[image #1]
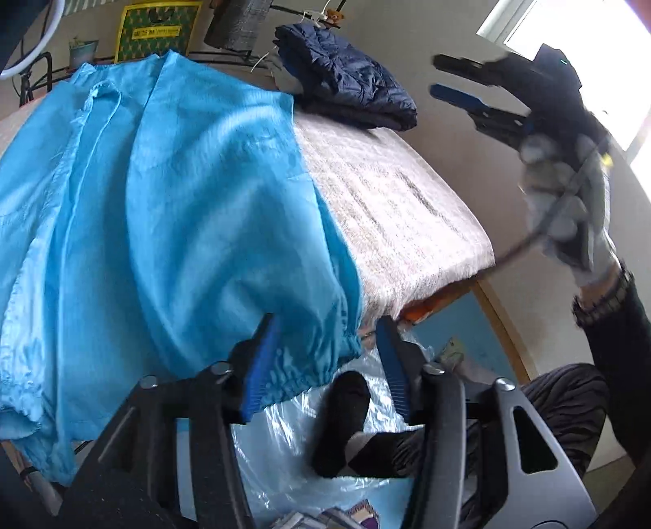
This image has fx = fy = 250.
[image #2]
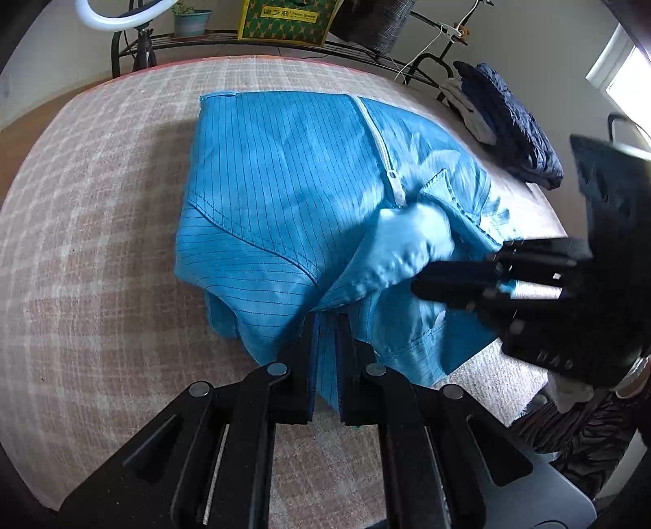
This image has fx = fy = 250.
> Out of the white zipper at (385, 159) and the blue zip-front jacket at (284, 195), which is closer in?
It looks like the blue zip-front jacket is nearer.
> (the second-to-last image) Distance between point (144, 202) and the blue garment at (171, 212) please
0.030 metres or so.
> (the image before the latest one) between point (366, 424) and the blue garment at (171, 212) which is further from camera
I'd go with point (366, 424).
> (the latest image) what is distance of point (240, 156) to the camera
Maybe 0.140 metres.
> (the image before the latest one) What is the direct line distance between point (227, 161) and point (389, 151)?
My estimate is 0.373 metres.
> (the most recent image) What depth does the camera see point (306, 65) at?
Roughly 0.356 metres from the viewpoint.
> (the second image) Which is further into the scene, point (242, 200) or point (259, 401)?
That's point (242, 200).
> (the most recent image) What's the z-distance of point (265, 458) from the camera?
0.043 metres.
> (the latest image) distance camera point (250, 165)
The camera is 0.139 metres from point (250, 165).
